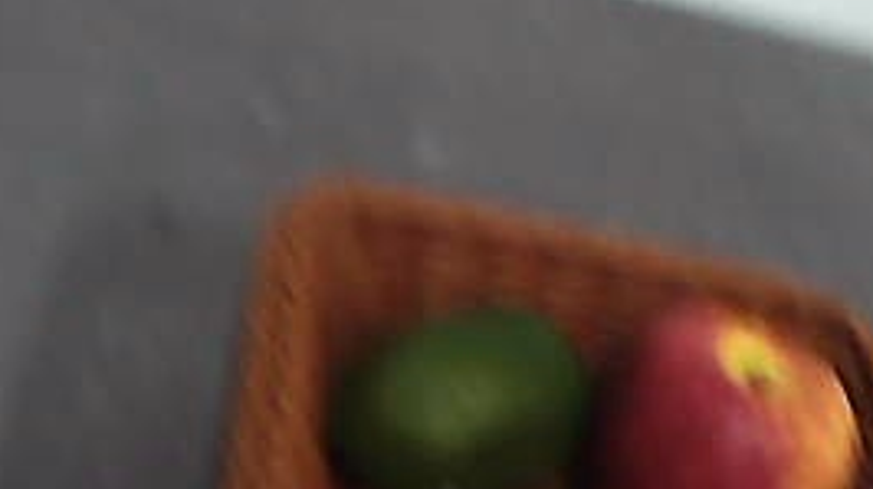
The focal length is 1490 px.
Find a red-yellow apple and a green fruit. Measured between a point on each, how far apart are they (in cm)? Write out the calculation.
Red-yellow apple: at (730, 428), depth: about 39.1 cm
Green fruit: at (467, 408), depth: about 39.2 cm
Gap in the image plane: about 6.9 cm
Depth gap = 39.2 - 39.1 = 0.1 cm
Distance = sqrt(gap in the image plane^2 + depth gap^2) = sqrt(6.9^2 + 0.1^2) = 6.9 cm
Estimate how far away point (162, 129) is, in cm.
55.7
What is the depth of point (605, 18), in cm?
74.8
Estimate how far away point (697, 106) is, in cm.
69.8
